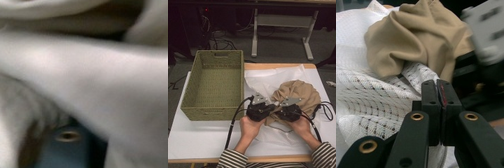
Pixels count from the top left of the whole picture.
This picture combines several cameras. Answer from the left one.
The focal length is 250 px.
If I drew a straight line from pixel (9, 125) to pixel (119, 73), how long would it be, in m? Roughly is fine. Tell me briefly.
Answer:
0.05 meters or so.
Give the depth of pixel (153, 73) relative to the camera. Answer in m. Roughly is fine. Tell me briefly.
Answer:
0.06 meters or so.
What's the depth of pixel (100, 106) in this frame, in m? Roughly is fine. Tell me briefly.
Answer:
It's roughly 0.07 meters from the lens.
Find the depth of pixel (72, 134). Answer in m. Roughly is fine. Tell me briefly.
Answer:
Somewhere near 0.07 meters.
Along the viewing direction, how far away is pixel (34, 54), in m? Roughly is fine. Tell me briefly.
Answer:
It's 0.08 meters away.
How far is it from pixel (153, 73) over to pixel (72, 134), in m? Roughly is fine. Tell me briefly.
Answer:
It's about 0.03 meters.
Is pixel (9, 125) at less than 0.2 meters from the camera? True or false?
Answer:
true
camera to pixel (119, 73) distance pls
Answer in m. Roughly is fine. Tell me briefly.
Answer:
Close to 0.06 meters.
